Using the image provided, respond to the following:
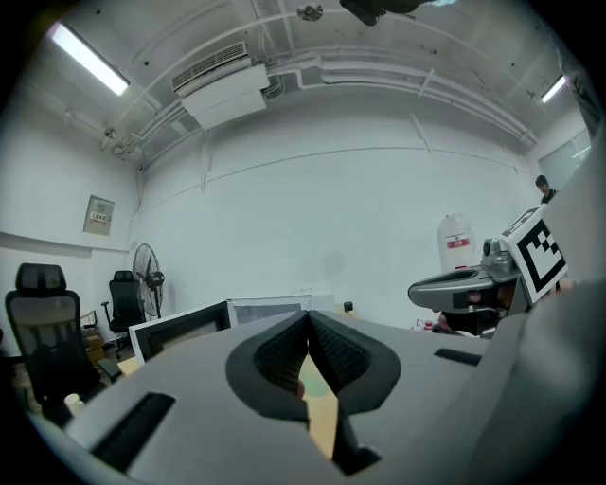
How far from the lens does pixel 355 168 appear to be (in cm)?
120.6

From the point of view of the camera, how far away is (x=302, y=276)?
113.7cm

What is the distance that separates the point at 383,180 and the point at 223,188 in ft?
5.195

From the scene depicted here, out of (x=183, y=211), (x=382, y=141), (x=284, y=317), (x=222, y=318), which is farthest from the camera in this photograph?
(x=183, y=211)

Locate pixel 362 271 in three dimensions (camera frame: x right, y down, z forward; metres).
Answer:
(0.464, 0.240, 1.083)

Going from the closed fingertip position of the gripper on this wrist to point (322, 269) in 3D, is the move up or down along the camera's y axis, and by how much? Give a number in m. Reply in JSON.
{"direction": "down", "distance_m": 0.171}

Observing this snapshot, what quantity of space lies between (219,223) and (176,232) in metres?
0.680

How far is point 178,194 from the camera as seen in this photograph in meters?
1.445

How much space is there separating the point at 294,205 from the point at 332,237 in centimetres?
43.6

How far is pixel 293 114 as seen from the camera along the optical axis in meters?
1.403

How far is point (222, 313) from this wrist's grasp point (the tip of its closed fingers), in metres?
0.521

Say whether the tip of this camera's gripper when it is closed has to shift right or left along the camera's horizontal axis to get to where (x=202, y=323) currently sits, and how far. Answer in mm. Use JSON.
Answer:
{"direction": "left", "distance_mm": 339}

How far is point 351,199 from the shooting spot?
1169 millimetres

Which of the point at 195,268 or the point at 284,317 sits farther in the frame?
the point at 195,268

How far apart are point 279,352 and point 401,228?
4.361ft

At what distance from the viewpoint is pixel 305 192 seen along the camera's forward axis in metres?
1.228

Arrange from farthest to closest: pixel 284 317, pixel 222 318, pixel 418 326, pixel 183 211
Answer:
pixel 183 211, pixel 418 326, pixel 222 318, pixel 284 317

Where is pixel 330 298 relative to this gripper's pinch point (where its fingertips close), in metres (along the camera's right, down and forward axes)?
(0.082, 0.140, 0.348)

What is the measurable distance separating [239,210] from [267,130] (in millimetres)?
1037

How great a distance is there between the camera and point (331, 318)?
89 mm

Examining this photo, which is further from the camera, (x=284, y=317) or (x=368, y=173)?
(x=368, y=173)

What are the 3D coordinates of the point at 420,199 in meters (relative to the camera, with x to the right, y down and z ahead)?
(1.089, -0.393, 1.090)

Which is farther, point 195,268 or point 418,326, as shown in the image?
point 195,268

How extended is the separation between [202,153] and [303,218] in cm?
158.9

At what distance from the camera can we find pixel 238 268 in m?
1.215

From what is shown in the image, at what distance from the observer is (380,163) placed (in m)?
1.184

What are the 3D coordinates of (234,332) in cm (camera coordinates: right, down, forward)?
(-3.8, 5.0, 6.6)
